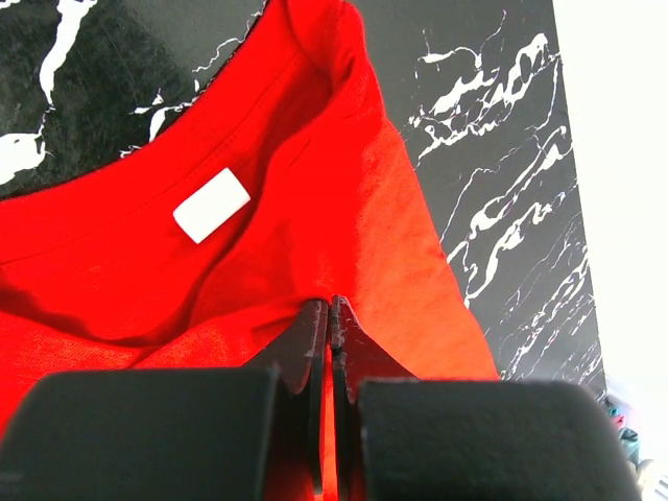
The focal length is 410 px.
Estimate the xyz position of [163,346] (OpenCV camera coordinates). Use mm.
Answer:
(-64, 34, 150)

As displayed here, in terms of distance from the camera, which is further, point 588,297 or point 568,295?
point 588,297

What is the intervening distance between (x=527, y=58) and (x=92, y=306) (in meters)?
0.249

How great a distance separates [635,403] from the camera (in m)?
0.584

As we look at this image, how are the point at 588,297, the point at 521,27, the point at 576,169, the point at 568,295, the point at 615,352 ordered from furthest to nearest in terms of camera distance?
the point at 615,352 > the point at 588,297 > the point at 568,295 > the point at 576,169 > the point at 521,27

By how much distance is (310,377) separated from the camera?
0.076 metres

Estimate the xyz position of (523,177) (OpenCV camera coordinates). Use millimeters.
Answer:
(126, -51, 271)

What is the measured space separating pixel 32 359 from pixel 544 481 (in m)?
0.154

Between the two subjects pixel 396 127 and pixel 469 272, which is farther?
pixel 469 272

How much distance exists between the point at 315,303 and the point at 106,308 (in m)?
0.073

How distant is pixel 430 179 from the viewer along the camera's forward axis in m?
0.220

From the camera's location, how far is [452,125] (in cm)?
21.5

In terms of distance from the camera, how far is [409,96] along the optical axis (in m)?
0.192

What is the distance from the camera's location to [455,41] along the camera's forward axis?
195 mm

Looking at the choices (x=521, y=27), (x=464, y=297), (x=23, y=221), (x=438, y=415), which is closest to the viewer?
(x=438, y=415)

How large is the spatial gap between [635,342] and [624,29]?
0.374 meters

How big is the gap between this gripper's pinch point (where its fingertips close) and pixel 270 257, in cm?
3.0

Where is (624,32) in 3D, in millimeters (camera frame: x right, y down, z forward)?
(154, -118, 215)

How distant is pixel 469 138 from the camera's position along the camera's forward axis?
0.226 metres

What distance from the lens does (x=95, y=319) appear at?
0.139 meters

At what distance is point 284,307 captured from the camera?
158mm

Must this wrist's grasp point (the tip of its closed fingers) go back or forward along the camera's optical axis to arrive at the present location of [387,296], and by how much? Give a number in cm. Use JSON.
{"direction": "forward", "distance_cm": 7.2}

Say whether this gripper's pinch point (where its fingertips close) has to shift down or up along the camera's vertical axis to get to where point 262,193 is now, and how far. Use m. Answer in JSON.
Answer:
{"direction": "up", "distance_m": 0.042}

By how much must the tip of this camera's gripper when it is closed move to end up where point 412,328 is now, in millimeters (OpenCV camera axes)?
(49, 26, 100)

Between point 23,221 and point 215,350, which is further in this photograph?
point 215,350

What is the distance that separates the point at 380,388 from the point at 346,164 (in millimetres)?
138

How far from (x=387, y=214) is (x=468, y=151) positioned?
2.89 inches
